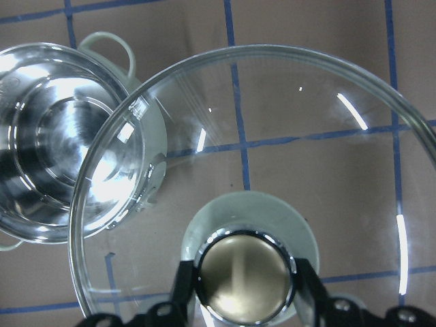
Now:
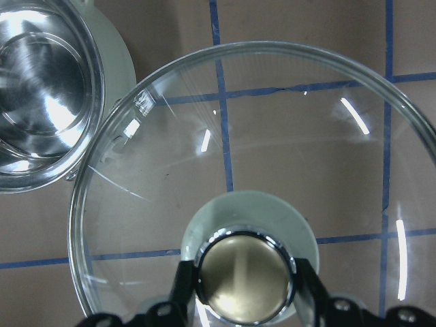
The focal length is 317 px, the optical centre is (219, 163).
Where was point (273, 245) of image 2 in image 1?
moved
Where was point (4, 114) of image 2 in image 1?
[47, 169]
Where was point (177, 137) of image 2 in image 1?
[203, 186]
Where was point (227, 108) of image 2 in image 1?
[248, 157]
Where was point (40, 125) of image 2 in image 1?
hidden
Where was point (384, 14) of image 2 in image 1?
[387, 72]
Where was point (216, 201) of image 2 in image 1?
moved
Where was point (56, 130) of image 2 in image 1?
[93, 182]
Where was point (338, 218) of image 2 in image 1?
[356, 258]
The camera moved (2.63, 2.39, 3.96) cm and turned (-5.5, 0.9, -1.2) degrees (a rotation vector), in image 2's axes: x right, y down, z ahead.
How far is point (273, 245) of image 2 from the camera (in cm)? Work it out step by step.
Same point in image 1: it moved, so can't triangulate
Estimated depth ≈ 14.6 cm
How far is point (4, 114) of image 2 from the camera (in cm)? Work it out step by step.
Same point in image 1: (47, 169)
Lens distortion: small
Without the rotation = (47, 169) rotated by (5.5, -0.9, 1.2) degrees = (40, 135)
Shift in x = 40 - 4 = 36 px
Pixels from centre = 40 - 219 = -179 px
Depth = (focal length * move right - pixels from centre * move ahead) / shift = (317 * 2.63 - (-179) * 3.96) / 36 = (833.71 - (-708.84)) / 36 = 1542.55 / 36 = 42.8 cm
